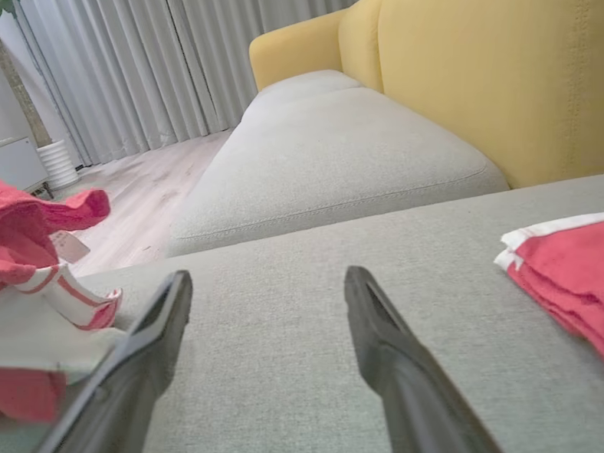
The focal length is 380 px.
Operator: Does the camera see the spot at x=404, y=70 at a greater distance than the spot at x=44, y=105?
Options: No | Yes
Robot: No
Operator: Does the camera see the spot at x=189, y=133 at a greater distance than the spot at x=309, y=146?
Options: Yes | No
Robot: Yes
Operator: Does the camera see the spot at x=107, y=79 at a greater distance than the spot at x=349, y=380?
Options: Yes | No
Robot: Yes
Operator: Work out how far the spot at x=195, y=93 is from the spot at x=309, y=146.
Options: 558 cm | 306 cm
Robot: 306 cm
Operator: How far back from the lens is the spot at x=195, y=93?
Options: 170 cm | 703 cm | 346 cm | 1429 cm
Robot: 346 cm
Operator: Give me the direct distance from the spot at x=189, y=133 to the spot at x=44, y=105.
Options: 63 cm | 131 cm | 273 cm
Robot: 131 cm
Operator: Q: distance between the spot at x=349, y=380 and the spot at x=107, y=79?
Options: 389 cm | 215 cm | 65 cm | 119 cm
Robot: 389 cm
